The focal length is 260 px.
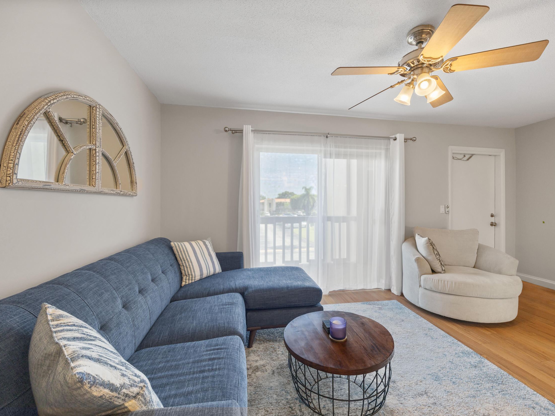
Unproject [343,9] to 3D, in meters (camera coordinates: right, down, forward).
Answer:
(0.42, -1.24, 1.62)

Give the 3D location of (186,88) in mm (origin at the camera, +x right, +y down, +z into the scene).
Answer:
(-946, -1266, 2824)

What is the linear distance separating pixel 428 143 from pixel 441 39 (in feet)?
8.84

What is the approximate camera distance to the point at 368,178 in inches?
139

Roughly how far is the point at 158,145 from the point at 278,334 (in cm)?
248

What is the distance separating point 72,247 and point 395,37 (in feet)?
8.24

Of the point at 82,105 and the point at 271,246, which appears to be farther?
the point at 271,246

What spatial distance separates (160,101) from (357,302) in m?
3.38

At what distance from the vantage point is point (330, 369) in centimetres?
128

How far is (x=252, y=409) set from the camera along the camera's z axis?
60.3 inches

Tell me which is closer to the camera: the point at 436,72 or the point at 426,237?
the point at 436,72

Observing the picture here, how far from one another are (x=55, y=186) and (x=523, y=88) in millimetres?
4022

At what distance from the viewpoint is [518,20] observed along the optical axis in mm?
1639

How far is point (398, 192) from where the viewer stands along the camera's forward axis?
3481mm

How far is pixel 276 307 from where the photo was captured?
226 centimetres

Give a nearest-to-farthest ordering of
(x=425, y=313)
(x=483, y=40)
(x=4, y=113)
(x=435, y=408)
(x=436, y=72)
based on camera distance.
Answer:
(x=4, y=113)
(x=435, y=408)
(x=483, y=40)
(x=436, y=72)
(x=425, y=313)

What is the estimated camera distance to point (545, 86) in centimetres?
254

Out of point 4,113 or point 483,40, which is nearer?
point 4,113

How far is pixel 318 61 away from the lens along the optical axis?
2.23m

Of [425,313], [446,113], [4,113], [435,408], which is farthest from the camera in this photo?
[446,113]

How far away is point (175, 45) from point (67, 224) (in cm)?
151

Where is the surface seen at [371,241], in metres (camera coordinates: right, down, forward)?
(1.32, 0.47, 3.58)

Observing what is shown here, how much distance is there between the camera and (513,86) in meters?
2.56
